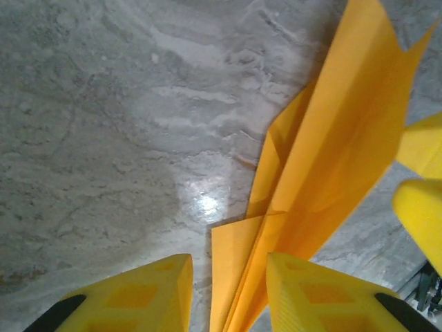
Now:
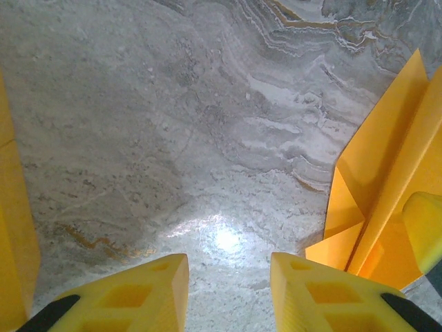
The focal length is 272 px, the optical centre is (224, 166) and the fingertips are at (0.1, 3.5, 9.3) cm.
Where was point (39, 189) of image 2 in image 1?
out of view
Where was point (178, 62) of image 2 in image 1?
[28, 10]
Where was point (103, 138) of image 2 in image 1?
out of view
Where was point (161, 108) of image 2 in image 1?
[13, 81]
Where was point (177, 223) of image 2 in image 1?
[74, 233]
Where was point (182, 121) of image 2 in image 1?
[54, 99]
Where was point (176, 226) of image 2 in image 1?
[73, 236]
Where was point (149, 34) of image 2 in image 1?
out of view
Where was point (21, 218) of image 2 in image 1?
out of view
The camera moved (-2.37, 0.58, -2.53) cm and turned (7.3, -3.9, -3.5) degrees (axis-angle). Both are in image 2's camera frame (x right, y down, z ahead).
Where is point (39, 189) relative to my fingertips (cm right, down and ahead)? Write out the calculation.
Match in image 1: out of view, so can't triangulate
Estimated depth ≈ 8.3 cm
Right of the camera = (x − centre x) × depth / focal length = (39 − 224) × 8.3 / 272 = -5.6 cm
Down from the camera = (y − centre y) × depth / focal length = (189 − 166) × 8.3 / 272 = 0.7 cm
From the fingertips = (right, down, depth) − fingertips = (-5.6, 0.7, 8.3) − (0.1, 3.5, 9.3) = (-5.7, -2.8, -1.0) cm
If I closed now, would that point be between the fingertips? no
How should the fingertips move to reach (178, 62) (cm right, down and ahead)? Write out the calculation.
Match in image 1: (28, 10)
Lens distortion: small
Corrected for the turn = (28, 10) rotated by (-7.3, 3.9, 3.5) degrees = (73, 49)
Shift in x = 73 − 178 = -105 px
Pixels from centre = 73 − 224 = -151 px
Depth = (focal length × move right − pixels from centre × move ahead) / shift = (272 × (-2.37) − (-151) × (-2.53)) / (-105) = (-644.64 − 382.03) / (-105) = -1026.67 / (-105) = 9.8 cm
Right of the camera = (x − centre x) × depth / focal length = (178 − 224) × 9.8 / 272 = -1.7 cm
Down from the camera = (y − centre y) × depth / focal length = (62 − 166) × 9.8 / 272 = -3.7 cm
From the fingertips = (right, down, depth) − fingertips = (-1.7, -3.7, 9.8) − (0.1, 3.5, 9.3) = (-1.8, -7.2, 0.5) cm
If I closed now, would that point be between the fingertips? no
